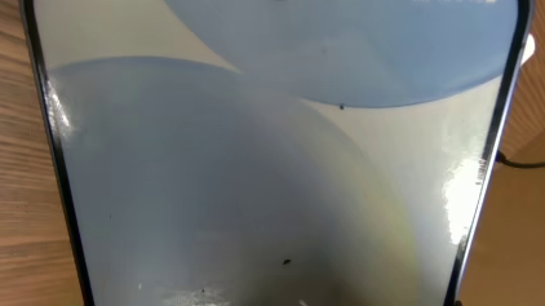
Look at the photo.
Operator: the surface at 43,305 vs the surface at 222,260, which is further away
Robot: the surface at 43,305
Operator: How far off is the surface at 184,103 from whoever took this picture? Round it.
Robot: 7 cm
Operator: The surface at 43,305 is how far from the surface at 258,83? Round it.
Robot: 33 cm
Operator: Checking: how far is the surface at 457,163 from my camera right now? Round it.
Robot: 7 cm
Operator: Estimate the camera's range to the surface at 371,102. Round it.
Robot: 7 cm
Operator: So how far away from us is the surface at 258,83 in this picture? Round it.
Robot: 7 cm
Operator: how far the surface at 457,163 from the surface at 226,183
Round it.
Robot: 4 cm
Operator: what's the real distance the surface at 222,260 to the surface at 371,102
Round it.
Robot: 4 cm
